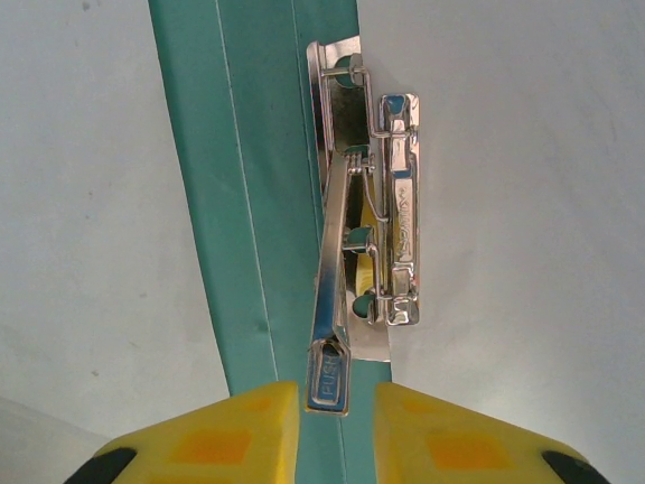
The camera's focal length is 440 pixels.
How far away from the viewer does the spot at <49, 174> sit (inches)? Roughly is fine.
5 inches
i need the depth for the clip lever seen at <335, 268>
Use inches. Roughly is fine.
4 inches
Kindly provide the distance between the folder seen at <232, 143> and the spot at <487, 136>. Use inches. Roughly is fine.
3 inches
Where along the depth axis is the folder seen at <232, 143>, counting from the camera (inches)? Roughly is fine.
5 inches
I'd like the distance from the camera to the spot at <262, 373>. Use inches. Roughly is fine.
6 inches
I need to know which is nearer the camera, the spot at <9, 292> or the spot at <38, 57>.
the spot at <38, 57>
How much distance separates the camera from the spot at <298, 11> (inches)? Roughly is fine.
5 inches
